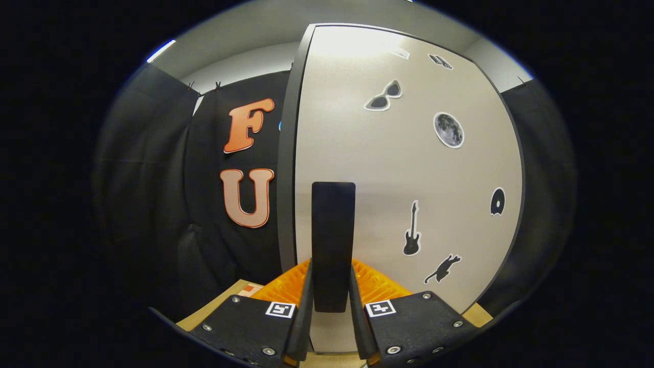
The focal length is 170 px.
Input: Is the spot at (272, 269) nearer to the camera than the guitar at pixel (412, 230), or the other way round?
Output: The guitar at pixel (412, 230).
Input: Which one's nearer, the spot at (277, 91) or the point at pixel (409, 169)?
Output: The point at pixel (409, 169).
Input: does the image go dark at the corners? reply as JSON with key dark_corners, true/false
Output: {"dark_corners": true}
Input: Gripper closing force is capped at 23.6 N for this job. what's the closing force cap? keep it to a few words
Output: 23.6 N
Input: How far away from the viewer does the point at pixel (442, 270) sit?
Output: 0.160m.
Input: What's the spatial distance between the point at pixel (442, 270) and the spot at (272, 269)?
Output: 0.794m.
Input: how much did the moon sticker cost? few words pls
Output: Can't tell from the photo
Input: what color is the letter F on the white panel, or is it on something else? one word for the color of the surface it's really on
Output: Black
